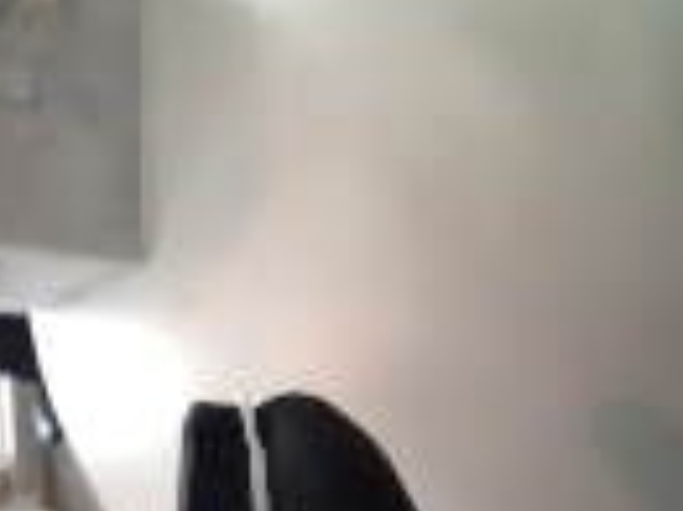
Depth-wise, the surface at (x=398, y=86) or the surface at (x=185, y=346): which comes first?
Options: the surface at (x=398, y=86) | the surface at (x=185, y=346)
the surface at (x=398, y=86)
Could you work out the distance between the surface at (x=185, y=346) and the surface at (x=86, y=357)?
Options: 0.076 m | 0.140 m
0.140 m
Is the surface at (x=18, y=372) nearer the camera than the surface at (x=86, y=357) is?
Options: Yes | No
No
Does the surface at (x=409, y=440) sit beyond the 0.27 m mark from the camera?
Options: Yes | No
No
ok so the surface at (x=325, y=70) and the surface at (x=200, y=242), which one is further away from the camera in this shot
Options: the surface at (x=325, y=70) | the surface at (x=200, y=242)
the surface at (x=200, y=242)
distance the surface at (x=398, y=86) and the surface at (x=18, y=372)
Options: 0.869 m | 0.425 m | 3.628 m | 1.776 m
0.869 m
